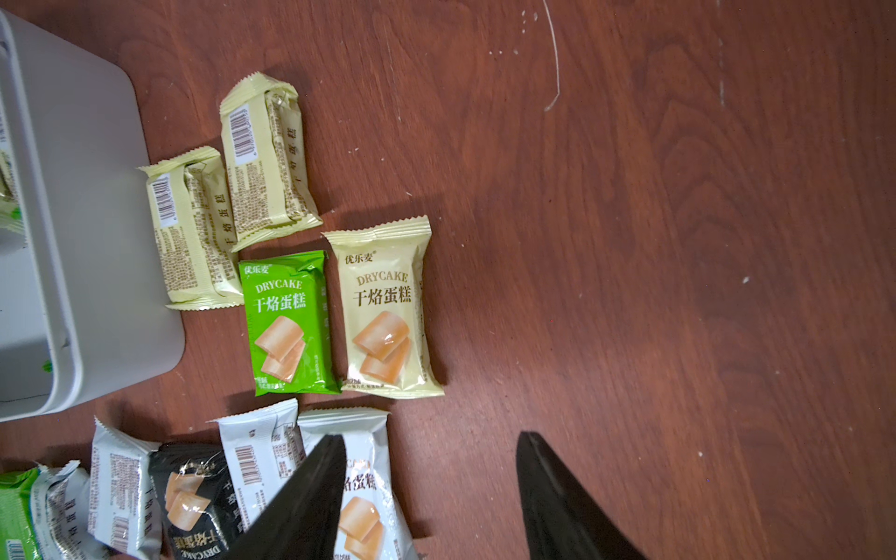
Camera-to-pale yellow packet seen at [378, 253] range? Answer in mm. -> About 152 mm.
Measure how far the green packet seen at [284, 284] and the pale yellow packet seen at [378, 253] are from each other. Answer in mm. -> About 54 mm.
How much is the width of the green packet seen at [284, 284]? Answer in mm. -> About 44 mm.
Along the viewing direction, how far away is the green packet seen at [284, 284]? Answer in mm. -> About 164 mm.
